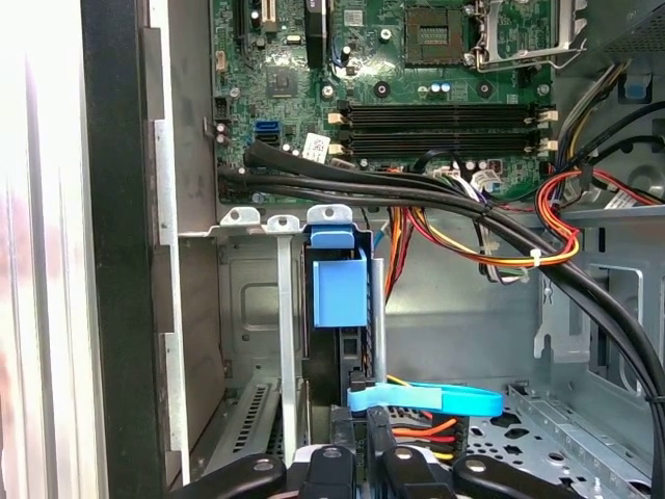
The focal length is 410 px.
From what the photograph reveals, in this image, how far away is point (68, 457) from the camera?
0.323 meters

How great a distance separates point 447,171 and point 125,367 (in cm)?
23.0

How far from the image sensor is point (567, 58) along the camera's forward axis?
27.8 cm

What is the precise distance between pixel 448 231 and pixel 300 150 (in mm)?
129

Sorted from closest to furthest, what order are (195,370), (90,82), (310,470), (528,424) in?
(310,470), (90,82), (195,370), (528,424)

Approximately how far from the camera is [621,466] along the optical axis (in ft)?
0.701

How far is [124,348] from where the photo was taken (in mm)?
142

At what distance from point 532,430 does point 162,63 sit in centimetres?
28.5

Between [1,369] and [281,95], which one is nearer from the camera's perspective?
[281,95]

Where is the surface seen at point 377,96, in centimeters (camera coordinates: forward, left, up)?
(29.4, -3.2, 11.3)

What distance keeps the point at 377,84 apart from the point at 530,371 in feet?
0.828

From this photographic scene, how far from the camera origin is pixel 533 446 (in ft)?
0.796

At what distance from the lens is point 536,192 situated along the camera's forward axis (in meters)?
0.274

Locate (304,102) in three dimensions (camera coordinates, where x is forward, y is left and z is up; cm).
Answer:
(29.3, 2.0, 10.8)

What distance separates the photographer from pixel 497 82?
0.297 m

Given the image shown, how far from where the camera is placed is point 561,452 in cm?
23.3

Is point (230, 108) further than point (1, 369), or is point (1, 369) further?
point (1, 369)
